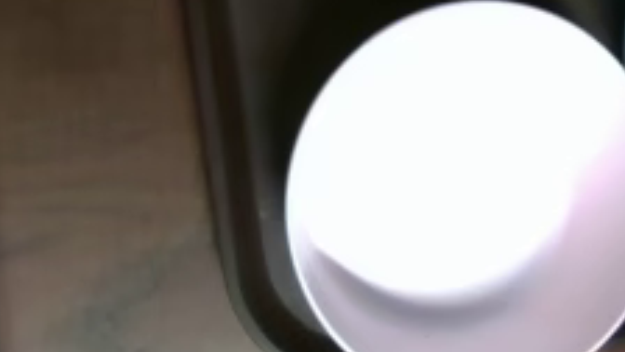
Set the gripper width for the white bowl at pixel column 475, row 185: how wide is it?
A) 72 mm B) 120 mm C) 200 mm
B) 120 mm
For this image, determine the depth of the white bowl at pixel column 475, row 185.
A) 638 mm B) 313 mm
B) 313 mm
